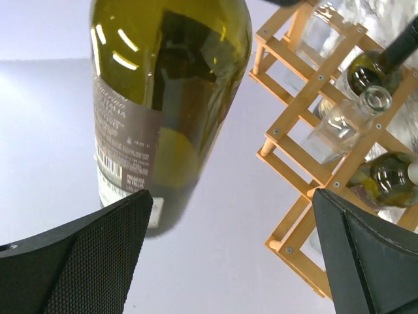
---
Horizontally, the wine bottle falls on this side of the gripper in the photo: right
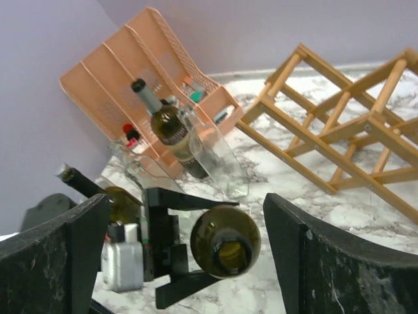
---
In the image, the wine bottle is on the left.
